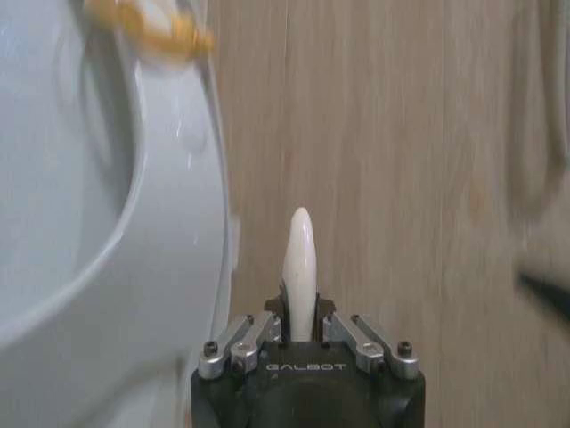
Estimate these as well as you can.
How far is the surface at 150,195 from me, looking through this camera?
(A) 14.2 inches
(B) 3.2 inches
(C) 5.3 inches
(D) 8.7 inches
(D)
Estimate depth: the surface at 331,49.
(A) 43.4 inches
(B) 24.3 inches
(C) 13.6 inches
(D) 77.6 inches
(B)
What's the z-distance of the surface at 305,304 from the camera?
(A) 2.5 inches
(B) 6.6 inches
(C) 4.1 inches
(B)
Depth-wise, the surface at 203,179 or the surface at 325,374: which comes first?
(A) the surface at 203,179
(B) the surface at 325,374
(B)
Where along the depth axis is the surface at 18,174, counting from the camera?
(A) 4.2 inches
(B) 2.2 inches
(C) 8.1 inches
(C)
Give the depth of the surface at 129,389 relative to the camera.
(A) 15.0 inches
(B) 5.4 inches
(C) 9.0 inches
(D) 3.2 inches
(C)
